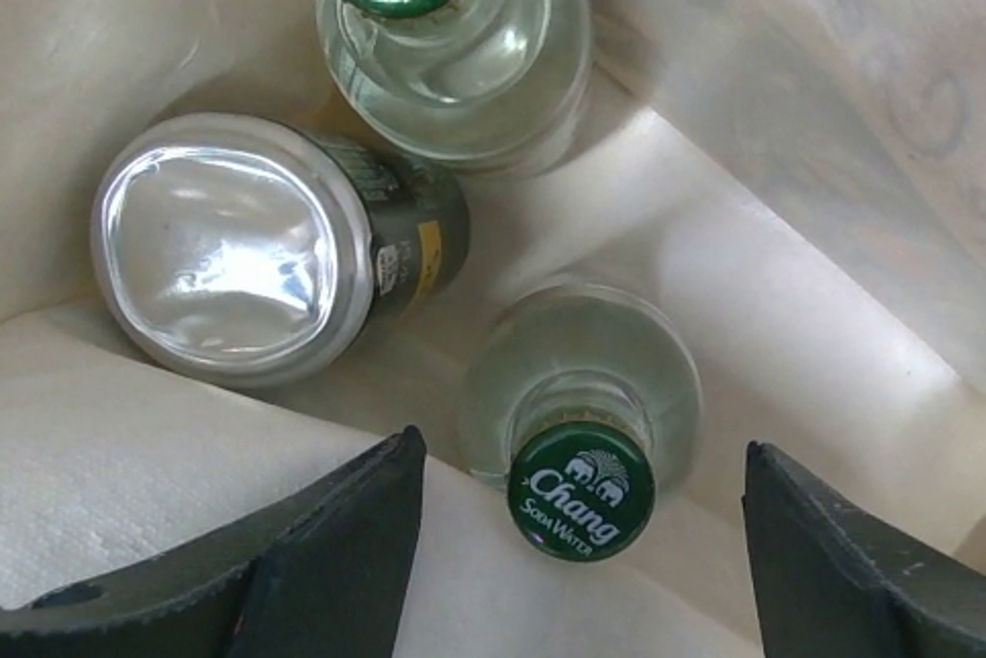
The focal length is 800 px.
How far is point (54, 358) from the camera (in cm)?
13.6
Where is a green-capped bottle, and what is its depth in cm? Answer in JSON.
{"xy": [456, 27], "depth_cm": 14.7}
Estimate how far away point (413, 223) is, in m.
0.20
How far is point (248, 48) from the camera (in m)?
0.17
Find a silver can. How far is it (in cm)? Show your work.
Pixel: (252, 238)
Opposite edges: (241, 387), (305, 131)
Size in the image = sqrt((305 - 241)**2 + (387 - 131)**2) = 264 px
True size ~ 5.3 cm
Depth = focal length * true size / size in the image = 800 * 5.3 / 264 = 16.1 cm
